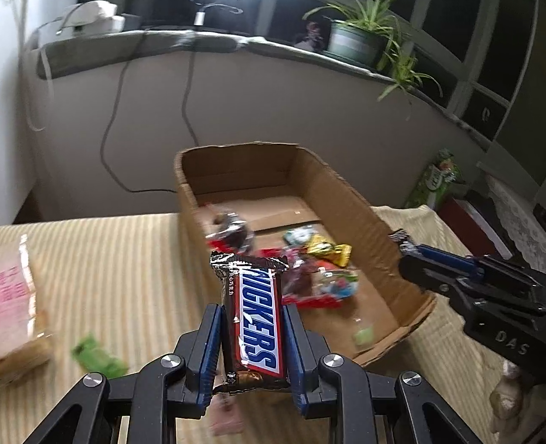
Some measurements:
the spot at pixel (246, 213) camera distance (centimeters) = 30
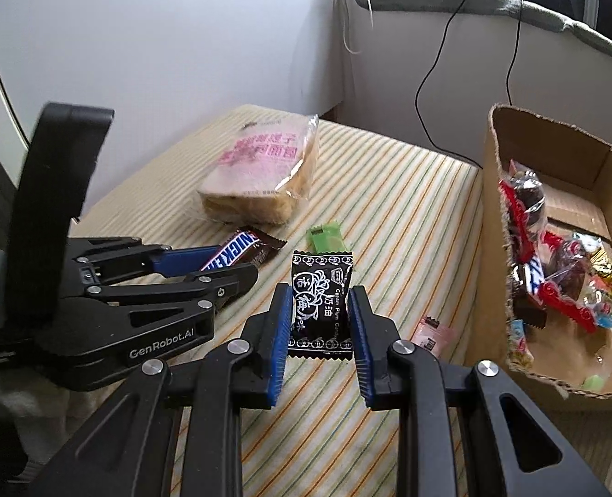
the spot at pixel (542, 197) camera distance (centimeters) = 14
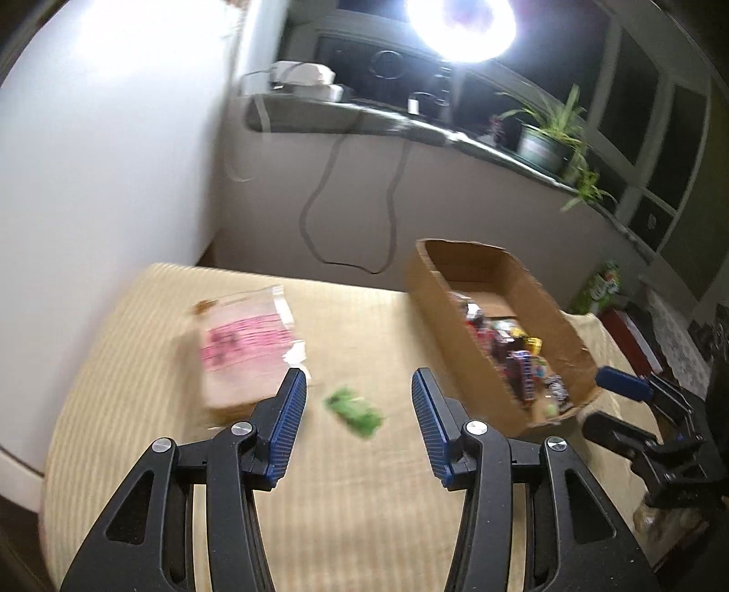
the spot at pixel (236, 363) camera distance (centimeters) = 19
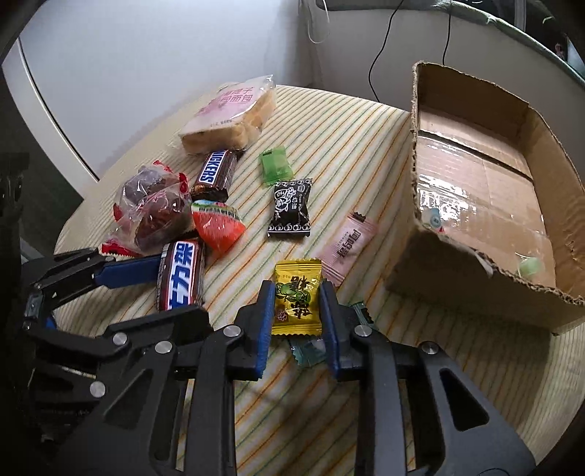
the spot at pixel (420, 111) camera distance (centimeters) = 21
